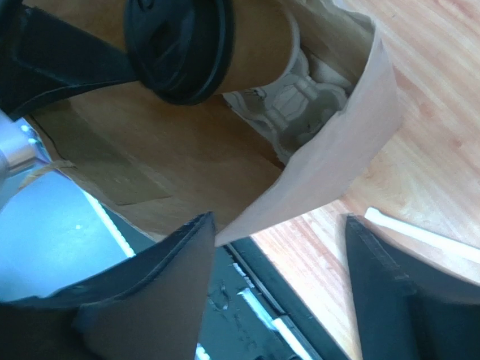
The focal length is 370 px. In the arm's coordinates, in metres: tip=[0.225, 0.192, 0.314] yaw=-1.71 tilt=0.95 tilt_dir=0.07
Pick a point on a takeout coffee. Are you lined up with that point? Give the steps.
Takeout coffee: at (258, 36)
Where the gripper would land if lowered straight down: (352, 201)
Gap right in the picture ≈ -0.034 m
Gap up in the picture ≈ 0.109 m
Picture right, in the arm's axes = (cos(yaw), sin(yaw)) = (cos(-1.71), sin(-1.71)) = (-0.139, -0.990)
Picture up, in the arm's axes = (-sin(yaw), cos(yaw)) = (0.990, -0.139)
Move = gap right × picture right + gap up × picture up = -0.034 × (-0.139, -0.990) + 0.109 × (0.990, -0.139) = (0.113, 0.019) m
Goal = tip + move = (0.225, 0.192) + (0.113, 0.019) = (0.338, 0.211) m
Length of the move = √(0.113² + 0.019²) = 0.115 m
Lined up (within 0.02 m)? 0.115 ≥ 0.02, so no
